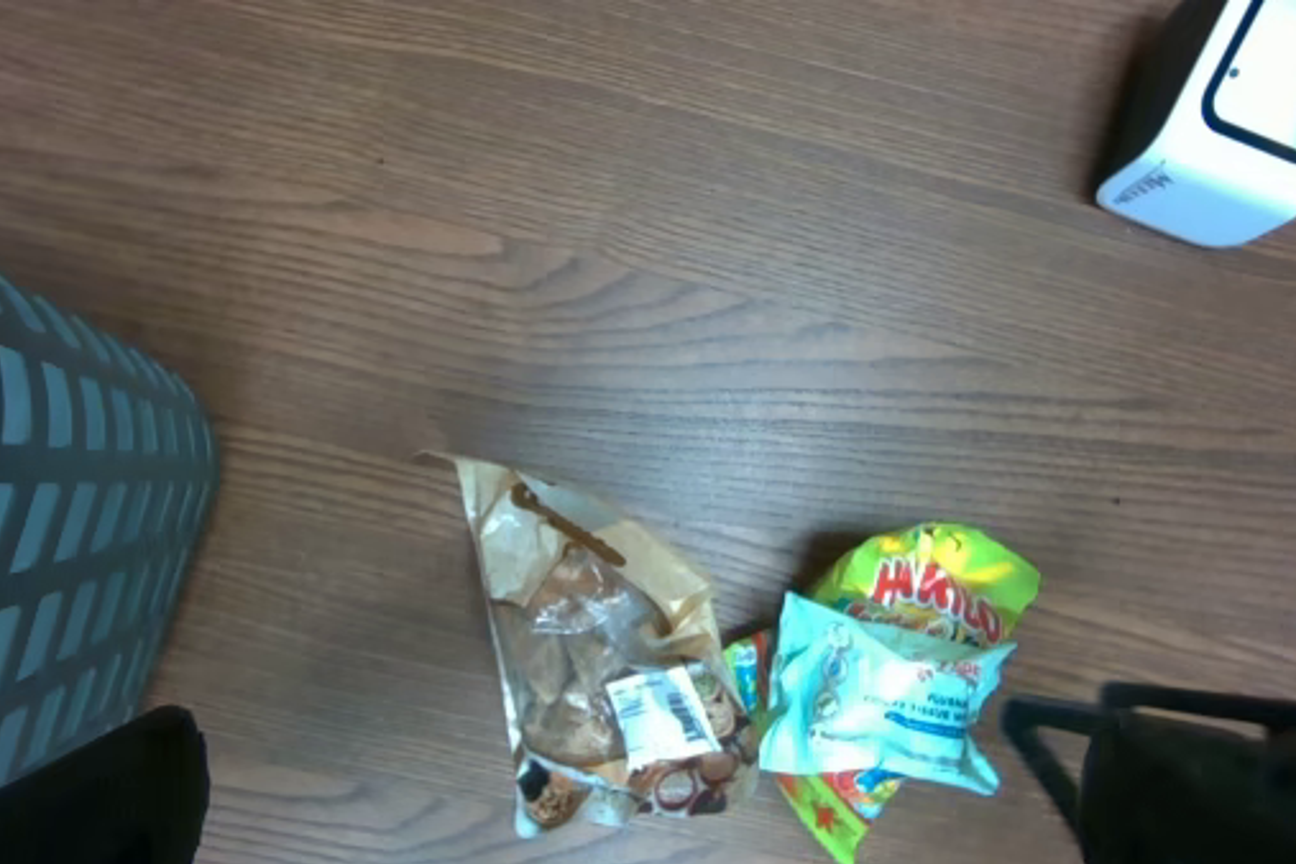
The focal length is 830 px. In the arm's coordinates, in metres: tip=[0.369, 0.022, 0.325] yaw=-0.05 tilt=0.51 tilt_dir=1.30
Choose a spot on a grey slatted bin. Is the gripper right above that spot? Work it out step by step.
Grey slatted bin: at (11, 443)
Where the gripper would land: (553, 556)
Offset right in the picture ≈ -0.143 m
Offset up in the picture ≈ 0.043 m
Picture right, in the arm's axes = (cos(yaw), sin(yaw)) = (cos(-0.05), sin(-0.05)) = (0.999, -0.050)
Picture up, in the arm's axes = (-sin(yaw), cos(yaw)) = (0.050, 0.999)
Move = offset right × picture right + offset up × picture up = -0.143 × (0.999, -0.050) + 0.043 × (0.050, 0.999) = (-0.141, 0.050) m
New position = tip + move = (0.369, 0.022) + (-0.141, 0.050) = (0.228, 0.072) m
Length of the move = √((-0.141)² + 0.050²) = 0.150 m
Lined up (within 0.02 m)? 0.150 ≥ 0.02, so no
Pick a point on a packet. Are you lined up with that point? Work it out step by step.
Packet: at (624, 714)
Where the gripper would land: (553, 556)
Offset right in the picture ≈ 0.035 m
Offset up in the picture ≈ -0.073 m
Picture right, in the arm's axes = (cos(yaw), sin(yaw)) = (cos(-0.05), sin(-0.05)) = (0.999, -0.050)
Picture up, in the arm's axes = (-sin(yaw), cos(yaw)) = (0.050, 0.999)
Move = offset right × picture right + offset up × picture up = 0.035 × (0.999, -0.050) + (-0.073) × (0.050, 0.999) = (0.031, -0.075) m
New position = tip + move = (0.369, 0.022) + (0.031, -0.075) = (0.400, -0.053) m
Length of the move = √(0.031² + (-0.075)²) = 0.081 m
Lined up (within 0.02 m)? 0.081 ≥ 0.02, so no
